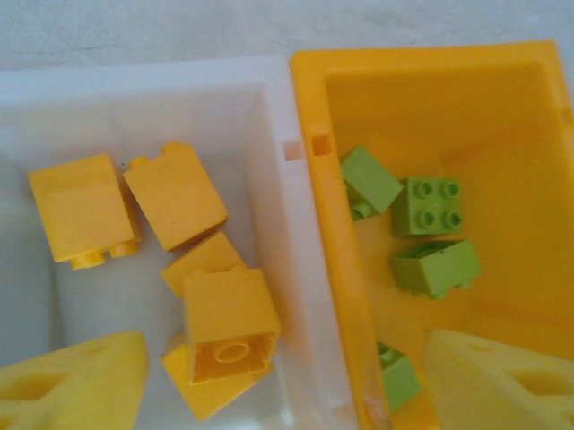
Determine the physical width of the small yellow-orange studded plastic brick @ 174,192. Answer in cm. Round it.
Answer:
3 centimetres
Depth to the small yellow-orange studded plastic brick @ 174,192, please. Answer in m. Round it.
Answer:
0.15 metres
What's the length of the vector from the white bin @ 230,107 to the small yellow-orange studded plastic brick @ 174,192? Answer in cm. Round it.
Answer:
5 centimetres
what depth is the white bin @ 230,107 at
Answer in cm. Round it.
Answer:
13 centimetres
